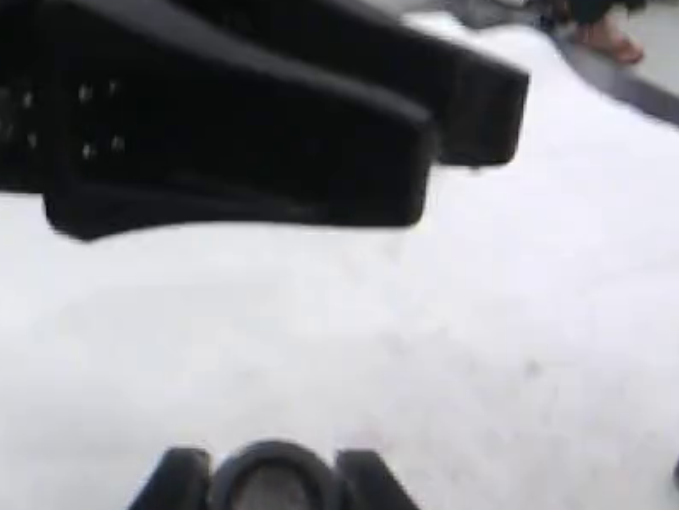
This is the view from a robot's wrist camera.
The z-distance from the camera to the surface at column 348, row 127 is 5.8 in.
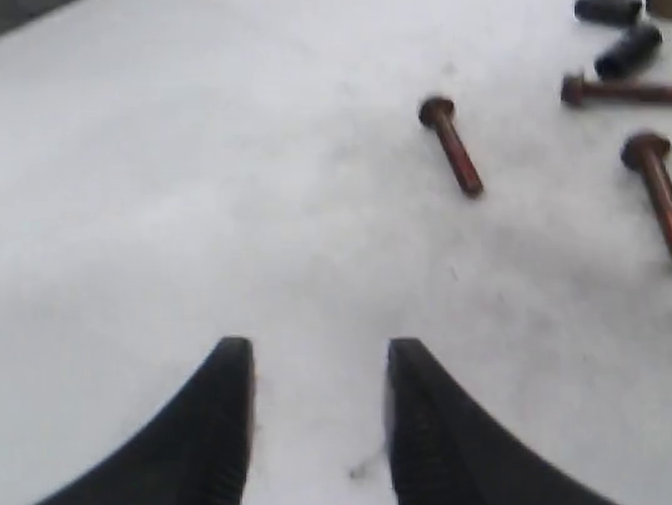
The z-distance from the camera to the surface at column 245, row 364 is 4.2 in.
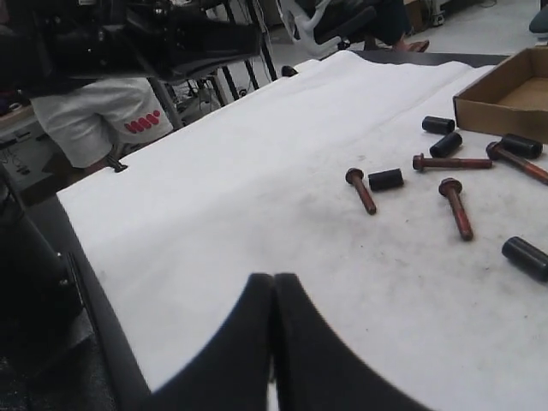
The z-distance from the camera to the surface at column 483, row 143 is 17.6 in.
